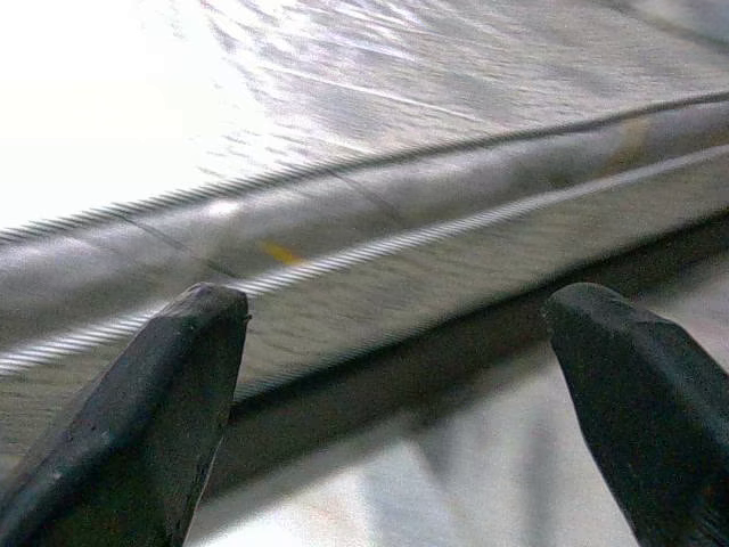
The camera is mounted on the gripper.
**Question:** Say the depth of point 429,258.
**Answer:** Approx. 413 mm.

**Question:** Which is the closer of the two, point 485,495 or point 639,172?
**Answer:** Point 639,172.

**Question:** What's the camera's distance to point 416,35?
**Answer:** Approx. 548 mm.

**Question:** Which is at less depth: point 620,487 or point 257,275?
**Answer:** Point 620,487.

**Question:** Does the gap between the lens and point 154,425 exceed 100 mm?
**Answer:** No.

